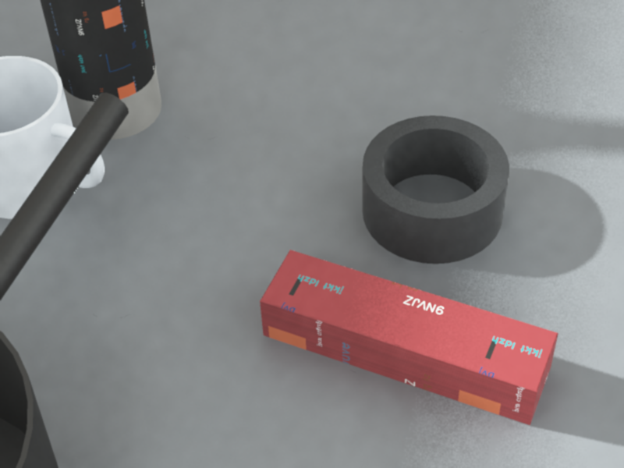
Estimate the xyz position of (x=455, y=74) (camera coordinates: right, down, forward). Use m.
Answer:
(0.121, -0.134, 0.947)

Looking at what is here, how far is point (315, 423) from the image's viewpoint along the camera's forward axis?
723 millimetres

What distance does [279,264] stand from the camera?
0.814 metres

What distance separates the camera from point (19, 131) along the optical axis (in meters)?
0.791

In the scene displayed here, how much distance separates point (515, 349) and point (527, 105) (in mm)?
278

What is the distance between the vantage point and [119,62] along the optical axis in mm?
854

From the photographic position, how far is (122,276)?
810mm

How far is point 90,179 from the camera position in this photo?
32.70 inches

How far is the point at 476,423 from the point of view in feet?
2.361

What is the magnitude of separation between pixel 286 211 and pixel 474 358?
209 mm

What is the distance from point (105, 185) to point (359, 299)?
0.245 metres

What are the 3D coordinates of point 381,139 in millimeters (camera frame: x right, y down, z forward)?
(51, -69, 828)

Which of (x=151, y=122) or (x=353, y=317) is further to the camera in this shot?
(x=151, y=122)

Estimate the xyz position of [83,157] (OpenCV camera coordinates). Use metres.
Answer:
(-0.142, -0.048, 0.702)

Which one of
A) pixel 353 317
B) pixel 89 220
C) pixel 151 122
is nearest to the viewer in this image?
pixel 353 317

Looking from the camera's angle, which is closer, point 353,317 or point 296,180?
point 353,317

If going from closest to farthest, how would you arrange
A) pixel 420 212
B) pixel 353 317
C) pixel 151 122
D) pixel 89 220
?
pixel 353 317, pixel 420 212, pixel 89 220, pixel 151 122

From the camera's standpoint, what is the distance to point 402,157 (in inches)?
33.30

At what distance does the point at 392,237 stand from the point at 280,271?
95 millimetres

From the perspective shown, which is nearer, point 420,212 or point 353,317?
point 353,317

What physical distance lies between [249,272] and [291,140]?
0.458 ft

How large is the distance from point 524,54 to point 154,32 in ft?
1.061

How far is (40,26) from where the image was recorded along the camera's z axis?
1008mm
